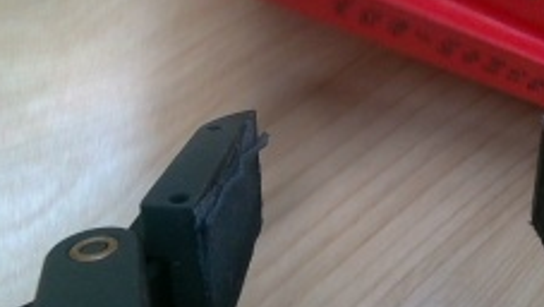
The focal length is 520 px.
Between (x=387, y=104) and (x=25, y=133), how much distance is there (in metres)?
0.102

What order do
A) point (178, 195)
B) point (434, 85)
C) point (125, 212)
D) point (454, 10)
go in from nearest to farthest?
point (178, 195) < point (454, 10) < point (125, 212) < point (434, 85)

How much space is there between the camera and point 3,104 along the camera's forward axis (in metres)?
0.134

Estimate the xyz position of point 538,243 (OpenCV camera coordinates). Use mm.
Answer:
(90, 31, 166)

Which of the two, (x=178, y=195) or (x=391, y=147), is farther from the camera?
(x=391, y=147)

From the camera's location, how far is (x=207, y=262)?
72mm

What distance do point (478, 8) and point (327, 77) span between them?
68mm

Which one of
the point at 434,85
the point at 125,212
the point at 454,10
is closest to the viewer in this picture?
the point at 454,10

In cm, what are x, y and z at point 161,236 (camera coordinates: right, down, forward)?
(-1.4, 1.1, 7.1)

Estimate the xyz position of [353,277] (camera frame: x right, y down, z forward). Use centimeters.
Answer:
(2.3, 3.4, 14.4)

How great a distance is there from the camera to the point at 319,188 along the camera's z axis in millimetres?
150

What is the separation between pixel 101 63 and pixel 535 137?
0.148 m

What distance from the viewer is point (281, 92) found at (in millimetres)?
156

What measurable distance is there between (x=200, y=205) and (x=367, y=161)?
9.5cm

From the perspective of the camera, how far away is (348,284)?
0.143 metres

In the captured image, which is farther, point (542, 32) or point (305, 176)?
point (305, 176)

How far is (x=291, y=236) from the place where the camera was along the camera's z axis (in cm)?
14.3

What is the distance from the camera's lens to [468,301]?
0.498ft

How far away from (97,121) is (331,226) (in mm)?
68

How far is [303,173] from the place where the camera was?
0.150 metres

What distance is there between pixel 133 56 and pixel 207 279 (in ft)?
0.297

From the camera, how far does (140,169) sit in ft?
0.452

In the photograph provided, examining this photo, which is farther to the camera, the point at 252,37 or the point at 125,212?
the point at 252,37
